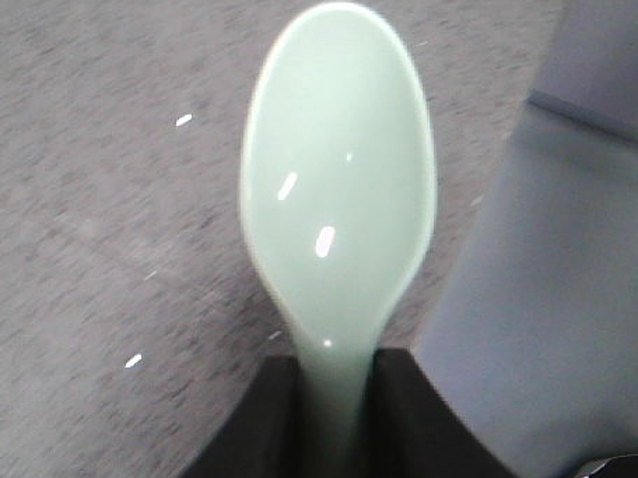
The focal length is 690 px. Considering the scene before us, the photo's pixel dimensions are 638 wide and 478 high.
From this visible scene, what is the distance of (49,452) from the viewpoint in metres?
0.29

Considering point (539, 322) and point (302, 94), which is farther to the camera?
point (539, 322)

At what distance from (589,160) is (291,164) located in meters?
1.26

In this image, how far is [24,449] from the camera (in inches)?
11.35

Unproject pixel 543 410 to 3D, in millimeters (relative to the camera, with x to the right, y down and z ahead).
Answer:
(351, 268, 1088)

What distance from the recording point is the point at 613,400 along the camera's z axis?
1100 mm

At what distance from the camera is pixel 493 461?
0.08 meters

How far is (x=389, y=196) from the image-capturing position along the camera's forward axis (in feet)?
0.38

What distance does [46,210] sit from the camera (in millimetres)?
321

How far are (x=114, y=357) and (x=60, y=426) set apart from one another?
0.111ft

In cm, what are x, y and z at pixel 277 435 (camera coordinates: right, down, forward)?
(-0.5, 2.5, 9.0)

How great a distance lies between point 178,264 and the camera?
1.029ft

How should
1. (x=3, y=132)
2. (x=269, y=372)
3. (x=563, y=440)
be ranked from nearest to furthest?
(x=269, y=372), (x=3, y=132), (x=563, y=440)

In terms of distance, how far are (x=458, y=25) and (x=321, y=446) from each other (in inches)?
11.75

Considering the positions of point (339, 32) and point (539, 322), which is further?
point (539, 322)

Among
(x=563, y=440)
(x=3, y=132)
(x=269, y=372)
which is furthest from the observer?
(x=563, y=440)

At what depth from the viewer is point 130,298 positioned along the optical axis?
309mm

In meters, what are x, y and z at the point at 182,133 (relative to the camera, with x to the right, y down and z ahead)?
(-0.065, -0.051, 0.334)

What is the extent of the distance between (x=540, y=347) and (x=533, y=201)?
0.27m

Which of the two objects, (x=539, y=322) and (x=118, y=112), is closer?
(x=118, y=112)

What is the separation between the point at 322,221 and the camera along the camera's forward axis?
0.383 ft

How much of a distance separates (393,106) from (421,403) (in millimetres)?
50

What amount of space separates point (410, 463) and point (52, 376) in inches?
9.83
